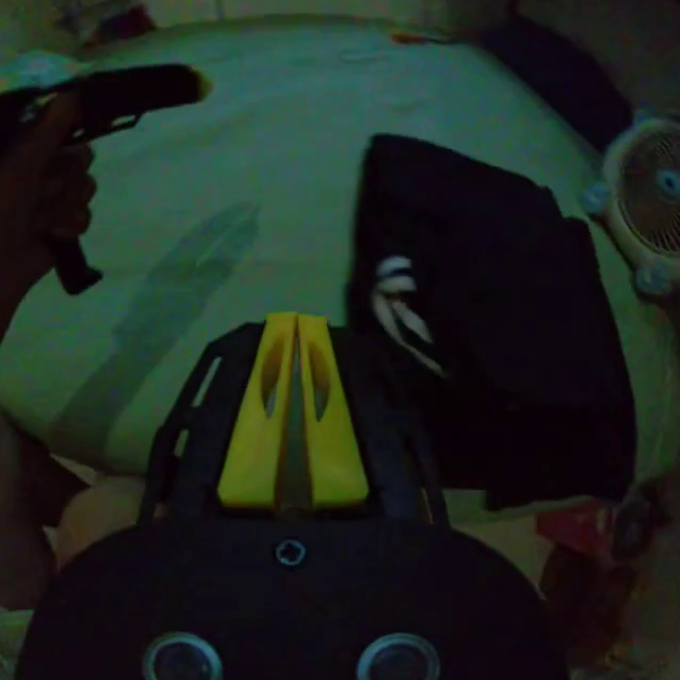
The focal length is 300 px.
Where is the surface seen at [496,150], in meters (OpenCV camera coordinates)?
(0.317, -0.360, 0.474)

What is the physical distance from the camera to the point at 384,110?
1.611 feet

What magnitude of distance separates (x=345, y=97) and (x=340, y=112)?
0.254ft

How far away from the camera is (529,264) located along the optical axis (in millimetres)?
352

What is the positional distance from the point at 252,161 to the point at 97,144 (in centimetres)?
41.3

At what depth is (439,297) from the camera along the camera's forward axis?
0.315 m

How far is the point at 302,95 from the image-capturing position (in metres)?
0.502

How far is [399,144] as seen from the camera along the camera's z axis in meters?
0.383

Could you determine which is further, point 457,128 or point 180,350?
point 457,128

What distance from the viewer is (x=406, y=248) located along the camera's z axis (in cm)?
33.3

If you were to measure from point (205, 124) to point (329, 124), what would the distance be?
244 mm

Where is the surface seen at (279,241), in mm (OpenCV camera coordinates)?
(-73, -122, 350)

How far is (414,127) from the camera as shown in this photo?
0.472 metres

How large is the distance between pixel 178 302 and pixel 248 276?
9.0cm

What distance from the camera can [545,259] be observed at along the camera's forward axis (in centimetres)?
35.9

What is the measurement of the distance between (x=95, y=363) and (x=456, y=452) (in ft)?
1.371

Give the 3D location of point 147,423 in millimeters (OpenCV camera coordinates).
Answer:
(-199, 91, 264)

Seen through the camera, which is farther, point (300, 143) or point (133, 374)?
point (300, 143)

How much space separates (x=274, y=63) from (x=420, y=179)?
63.3 cm

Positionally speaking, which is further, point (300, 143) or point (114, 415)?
point (300, 143)

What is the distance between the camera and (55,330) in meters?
0.281
